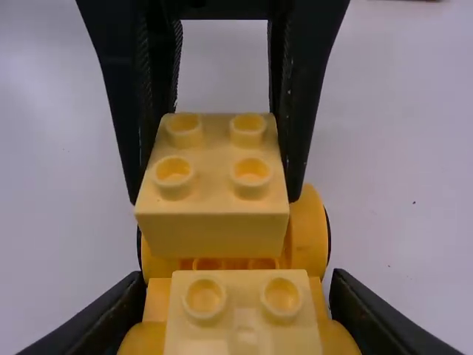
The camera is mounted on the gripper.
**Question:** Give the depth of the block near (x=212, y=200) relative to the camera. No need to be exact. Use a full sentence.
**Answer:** The block near (x=212, y=200) has a depth from the camera of 0.07 m.

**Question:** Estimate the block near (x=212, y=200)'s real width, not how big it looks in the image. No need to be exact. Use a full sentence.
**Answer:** The real-world width of the block near (x=212, y=200) is close to 0.04 m.

